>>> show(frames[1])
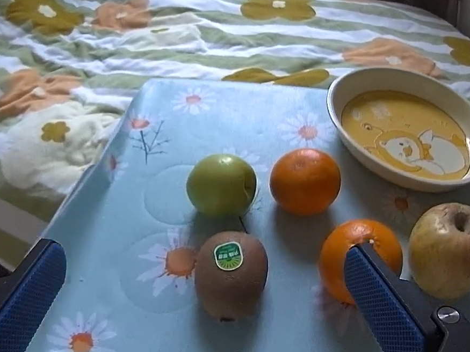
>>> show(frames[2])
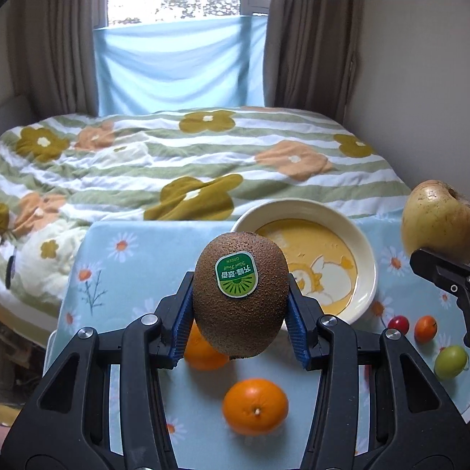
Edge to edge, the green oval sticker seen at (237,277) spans 18 millimeters.
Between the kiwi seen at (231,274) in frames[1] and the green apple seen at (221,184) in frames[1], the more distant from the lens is the green apple.
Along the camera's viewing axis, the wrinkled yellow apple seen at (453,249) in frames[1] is 160 millimeters out.
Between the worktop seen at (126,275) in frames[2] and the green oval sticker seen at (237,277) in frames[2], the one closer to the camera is the green oval sticker.
